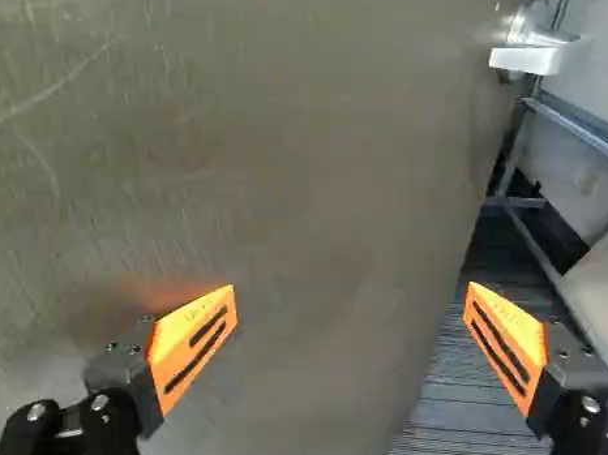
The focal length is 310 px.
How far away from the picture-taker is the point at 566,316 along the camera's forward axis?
113.6 centimetres

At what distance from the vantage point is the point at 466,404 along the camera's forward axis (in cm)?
92.1

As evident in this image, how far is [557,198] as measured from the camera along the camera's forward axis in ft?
5.189

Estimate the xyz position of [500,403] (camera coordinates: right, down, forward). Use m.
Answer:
(0.615, 0.555, 0.912)

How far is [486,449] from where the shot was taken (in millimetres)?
824

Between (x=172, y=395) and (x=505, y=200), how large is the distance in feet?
6.431

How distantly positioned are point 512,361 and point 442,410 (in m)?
1.001

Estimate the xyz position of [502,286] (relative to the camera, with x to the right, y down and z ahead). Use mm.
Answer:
(884, 262, 1289)

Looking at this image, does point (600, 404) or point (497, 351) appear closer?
point (600, 404)

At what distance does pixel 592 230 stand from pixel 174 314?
1808 millimetres

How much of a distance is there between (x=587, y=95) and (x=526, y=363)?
1422 millimetres

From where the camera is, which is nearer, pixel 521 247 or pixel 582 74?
pixel 582 74

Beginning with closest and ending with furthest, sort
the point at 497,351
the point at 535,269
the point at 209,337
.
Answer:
the point at 497,351 < the point at 209,337 < the point at 535,269

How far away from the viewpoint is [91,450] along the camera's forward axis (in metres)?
0.099

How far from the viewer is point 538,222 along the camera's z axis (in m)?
1.622

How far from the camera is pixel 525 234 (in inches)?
56.27

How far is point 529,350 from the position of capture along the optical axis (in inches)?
4.50
